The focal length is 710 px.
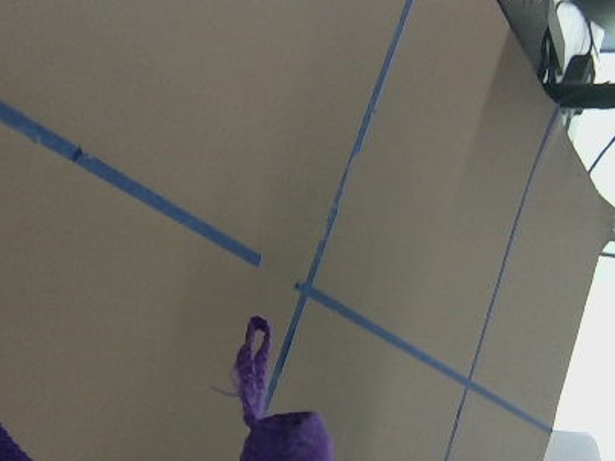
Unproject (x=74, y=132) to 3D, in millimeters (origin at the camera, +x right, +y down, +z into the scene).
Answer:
(-140, -59, 417)

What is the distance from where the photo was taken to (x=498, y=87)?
88.0 centimetres

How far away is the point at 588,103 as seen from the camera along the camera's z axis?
107.8 centimetres

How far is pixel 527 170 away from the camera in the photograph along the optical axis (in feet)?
3.275

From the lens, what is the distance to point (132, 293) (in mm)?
471

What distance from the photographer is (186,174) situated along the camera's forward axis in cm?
49.5

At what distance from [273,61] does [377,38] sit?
14.7cm

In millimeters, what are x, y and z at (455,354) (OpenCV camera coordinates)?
(184, 155, 903)

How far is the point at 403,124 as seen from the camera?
0.718m

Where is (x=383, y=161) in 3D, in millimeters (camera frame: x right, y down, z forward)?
(74, -68, 700)

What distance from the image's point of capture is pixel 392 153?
2.333 ft

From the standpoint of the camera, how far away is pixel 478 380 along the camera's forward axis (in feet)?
3.196

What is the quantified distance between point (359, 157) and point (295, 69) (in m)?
0.126

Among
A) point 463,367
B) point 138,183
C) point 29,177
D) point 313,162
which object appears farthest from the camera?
point 463,367

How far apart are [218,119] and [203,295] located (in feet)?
0.428

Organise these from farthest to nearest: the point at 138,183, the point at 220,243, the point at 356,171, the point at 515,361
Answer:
the point at 515,361 → the point at 356,171 → the point at 220,243 → the point at 138,183

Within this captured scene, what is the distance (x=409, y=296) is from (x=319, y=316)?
16.7 centimetres

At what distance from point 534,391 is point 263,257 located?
747 mm

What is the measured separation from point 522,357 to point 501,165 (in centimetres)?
33.2

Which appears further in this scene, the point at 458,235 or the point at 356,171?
the point at 458,235

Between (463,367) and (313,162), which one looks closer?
(313,162)

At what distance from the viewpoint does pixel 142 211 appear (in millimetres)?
468
